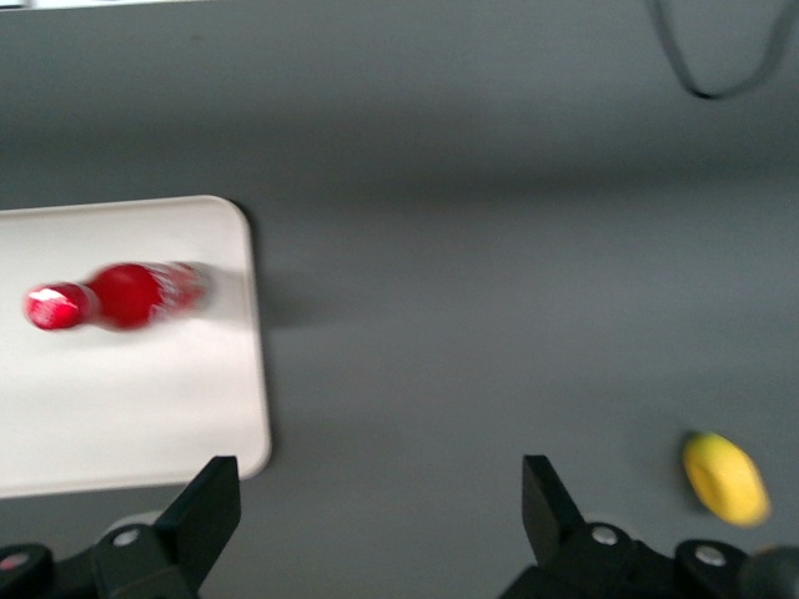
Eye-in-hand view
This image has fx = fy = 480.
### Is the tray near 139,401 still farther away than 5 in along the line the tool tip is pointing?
yes

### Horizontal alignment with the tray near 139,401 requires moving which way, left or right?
Left, as far as I can tell.

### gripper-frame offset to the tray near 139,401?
It's 9.5 in to the left, 3.1 in down and 11.2 in forward in the gripper's frame.

